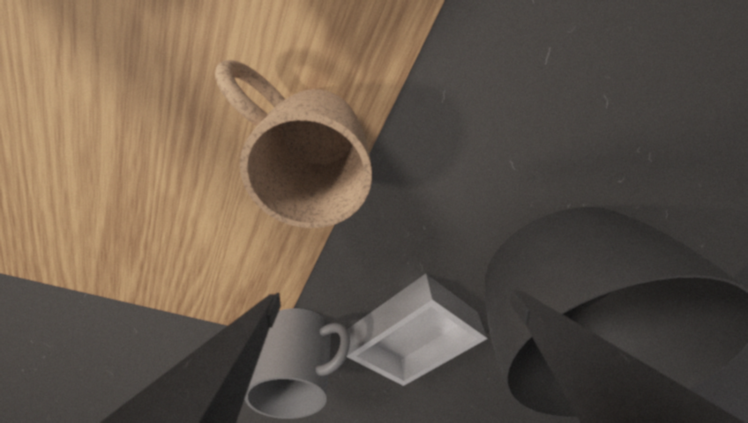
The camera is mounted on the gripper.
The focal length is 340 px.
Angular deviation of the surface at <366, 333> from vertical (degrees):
0
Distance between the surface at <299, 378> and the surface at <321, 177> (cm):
19
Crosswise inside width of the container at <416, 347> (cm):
8
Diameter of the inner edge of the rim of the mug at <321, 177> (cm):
7
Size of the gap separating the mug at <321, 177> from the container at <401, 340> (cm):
15
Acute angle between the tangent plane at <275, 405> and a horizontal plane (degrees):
90
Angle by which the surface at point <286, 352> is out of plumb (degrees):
0
